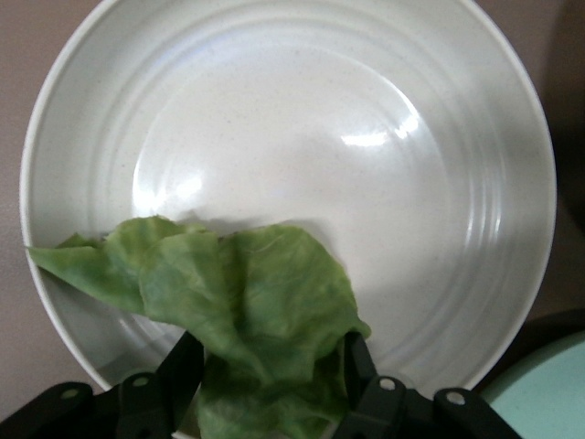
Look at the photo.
The beige plate at pixel (366,138): does the gripper go up or down in its camera picture to point straight at it?
up
Is the gripper currently to the right of the beige plate at pixel (366,138), so that it must move left?
no
Lining up with the green lettuce at pixel (247,298) — what's the left/right and up/down move for the gripper (meters)? A rough figure will do. Just the number. Use signs: + is right and down.
[-0.01, -0.04]
